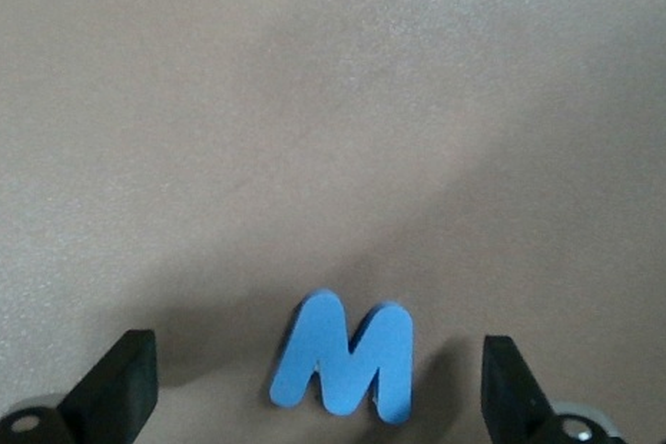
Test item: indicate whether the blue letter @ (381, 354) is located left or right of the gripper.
Should be right.
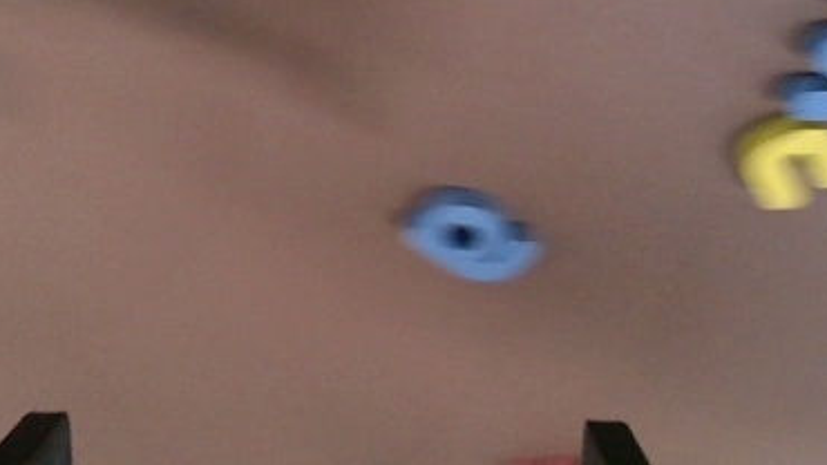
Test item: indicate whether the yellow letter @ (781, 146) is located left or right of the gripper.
Should be right.
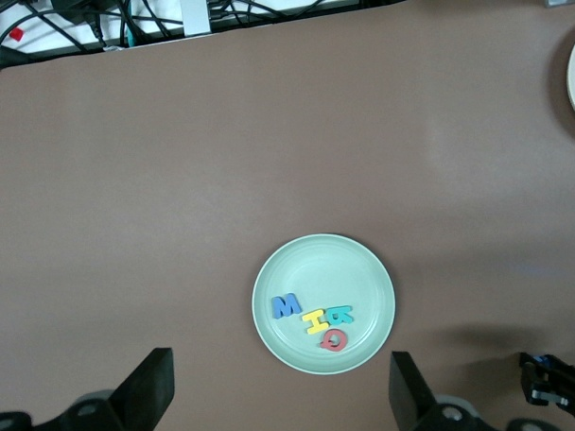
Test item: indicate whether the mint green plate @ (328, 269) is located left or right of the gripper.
Should be right.
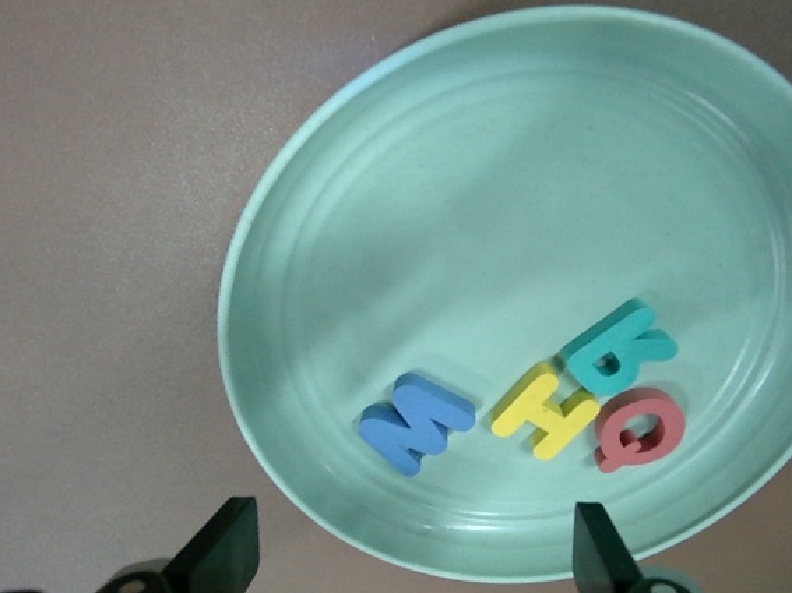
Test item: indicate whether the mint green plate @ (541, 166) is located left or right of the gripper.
Should be right.
